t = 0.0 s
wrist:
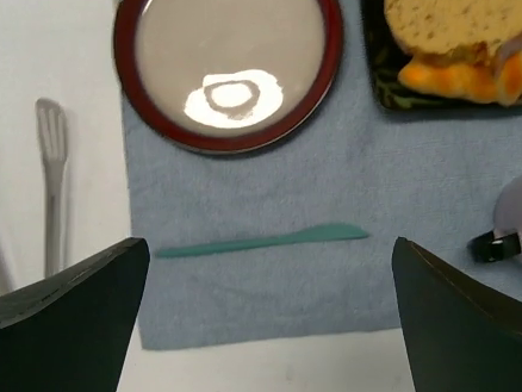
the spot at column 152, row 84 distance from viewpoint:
424 mm
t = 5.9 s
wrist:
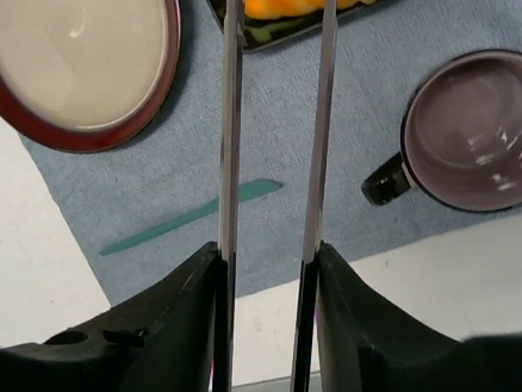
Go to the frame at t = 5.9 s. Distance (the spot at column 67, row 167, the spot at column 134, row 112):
91 mm
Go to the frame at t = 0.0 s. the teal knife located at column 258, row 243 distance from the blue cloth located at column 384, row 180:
121 mm
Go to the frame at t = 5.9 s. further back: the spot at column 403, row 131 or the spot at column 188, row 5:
the spot at column 188, row 5
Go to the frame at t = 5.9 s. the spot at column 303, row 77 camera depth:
340 mm
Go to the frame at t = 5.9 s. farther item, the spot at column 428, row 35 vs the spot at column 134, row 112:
the spot at column 134, row 112
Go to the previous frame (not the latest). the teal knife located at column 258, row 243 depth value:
408 mm
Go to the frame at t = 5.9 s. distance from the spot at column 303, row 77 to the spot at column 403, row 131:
111 mm
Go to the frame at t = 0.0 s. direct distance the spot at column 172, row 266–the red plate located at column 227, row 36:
210 mm
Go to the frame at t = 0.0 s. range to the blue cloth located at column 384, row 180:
393 mm
